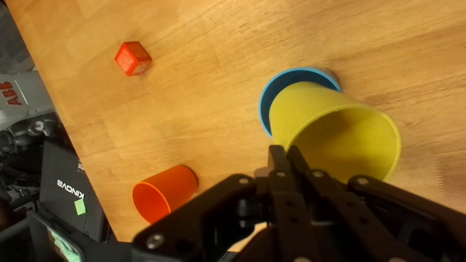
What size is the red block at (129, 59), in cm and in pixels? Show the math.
Physical span ≈ 4.4 cm
Edge pixels: (120, 67), (144, 49)
Apparent span = √((144 − 120)² + (67 − 49)²) = 30 px
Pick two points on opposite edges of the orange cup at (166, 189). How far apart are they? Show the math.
Physical span ≈ 10.3 cm
Edge pixels: (136, 208), (194, 173)
Apparent span = √((194 − 136)² + (208 − 173)²) = 68 px
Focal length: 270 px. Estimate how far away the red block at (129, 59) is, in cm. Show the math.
Depth = focal length × physical span ÷ apparent span = 270 × 4.4 ÷ 30 = 39.6 cm
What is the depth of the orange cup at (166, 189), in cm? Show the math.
Depth = focal length × physical span ÷ apparent span = 270 × 10.3 ÷ 68 = 40.9 cm
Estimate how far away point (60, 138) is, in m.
1.564
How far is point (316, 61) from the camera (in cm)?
29.7
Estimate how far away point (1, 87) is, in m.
1.277
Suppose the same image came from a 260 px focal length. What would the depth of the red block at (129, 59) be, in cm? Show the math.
Depth = focal length × physical span ÷ apparent span = 260 × 4.4 ÷ 30 = 38.1 cm
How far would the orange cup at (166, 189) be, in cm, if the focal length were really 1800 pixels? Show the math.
Depth = focal length × physical span ÷ apparent span = 1800 × 10.3 ÷ 68 = 272.6 cm
